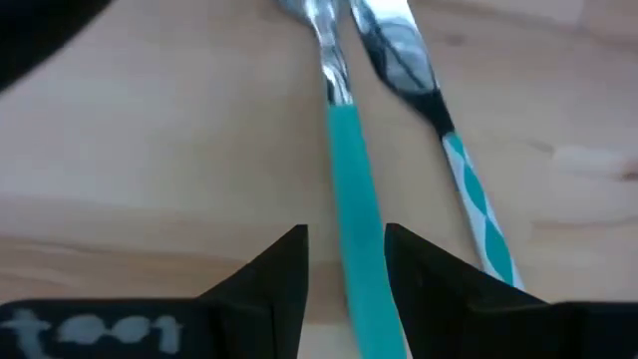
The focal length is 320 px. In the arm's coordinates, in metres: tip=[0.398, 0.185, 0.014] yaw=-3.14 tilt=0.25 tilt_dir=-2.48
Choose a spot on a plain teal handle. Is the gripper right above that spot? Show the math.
Plain teal handle: at (351, 239)
Where the gripper would land: (340, 225)
Offset right in the picture ≈ 0.004 m
Offset up in the picture ≈ -0.005 m
Picture right, in the arm's axes = (cos(yaw), sin(yaw)) = (cos(-3.14), sin(-3.14)) = (-1.000, -0.002)
Picture up, in the arm's axes = (-sin(yaw), cos(yaw)) = (0.002, -1.000)
Move = offset right · picture right + offset up · picture up = 0.004 · (-1.000, -0.002) + (-0.005) · (0.002, -1.000) = (-0.004, 0.005) m
Target = tip + move = (0.398, 0.185) + (-0.004, 0.005) = (0.394, 0.190) m
Distance to move = √((-0.004)² + 0.005²) = 0.006 m
Lined up (within 0.02 m)? 0.006 < 0.02, so yes
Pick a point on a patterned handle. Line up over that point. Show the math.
Patterned handle: at (478, 215)
Where the gripper would land: (340, 225)
Offset right in the picture ≈ 0.063 m
Offset up in the picture ≈ -0.001 m
Picture right, in the arm's axes = (cos(yaw), sin(yaw)) = (cos(-3.14), sin(-3.14)) = (-1.000, -0.002)
Picture up, in the arm's axes = (-sin(yaw), cos(yaw)) = (0.002, -1.000)
Move = offset right · picture right + offset up · picture up = 0.063 · (-1.000, -0.002) + (-0.001) · (0.002, -1.000) = (-0.063, 0.001) m
Target = tip + move = (0.398, 0.185) + (-0.063, 0.001) = (0.335, 0.186) m
Distance to move = √((-0.063)² + 0.001²) = 0.063 m
Already lined up (within 0.02 m)? 0.063 ≥ 0.02, so no
